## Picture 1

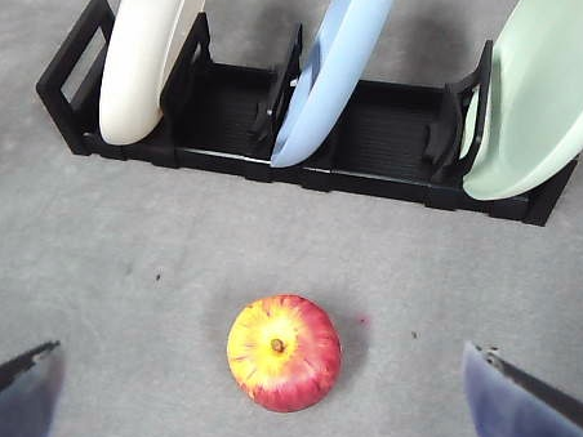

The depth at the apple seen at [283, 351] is 34.6 cm.
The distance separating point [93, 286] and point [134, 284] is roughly 3.2 cm.
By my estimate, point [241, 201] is 48.0 cm from the camera.
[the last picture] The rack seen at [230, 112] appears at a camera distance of 52.7 cm.
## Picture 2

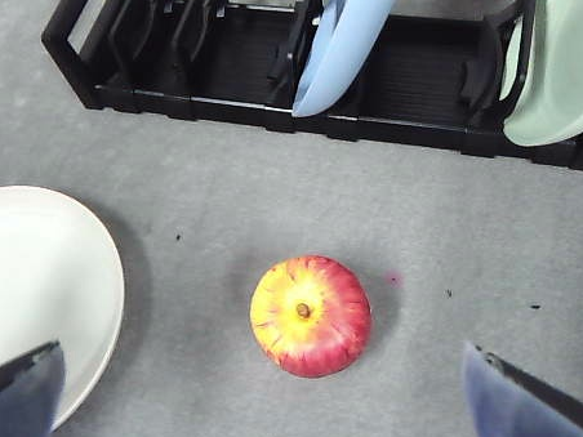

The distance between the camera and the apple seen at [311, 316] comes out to 32.7 cm.
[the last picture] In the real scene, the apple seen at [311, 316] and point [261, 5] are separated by 29.3 cm, point to point.
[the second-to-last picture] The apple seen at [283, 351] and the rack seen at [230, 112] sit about 25.7 cm from each other.
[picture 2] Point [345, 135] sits 44.7 cm from the camera.
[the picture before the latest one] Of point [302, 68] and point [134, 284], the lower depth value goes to point [134, 284].
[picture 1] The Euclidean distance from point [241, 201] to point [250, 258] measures 5.5 cm.
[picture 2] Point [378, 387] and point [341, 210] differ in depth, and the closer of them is point [378, 387].
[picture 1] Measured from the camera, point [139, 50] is 37.3 cm away.
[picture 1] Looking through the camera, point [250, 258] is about 44.9 cm away.
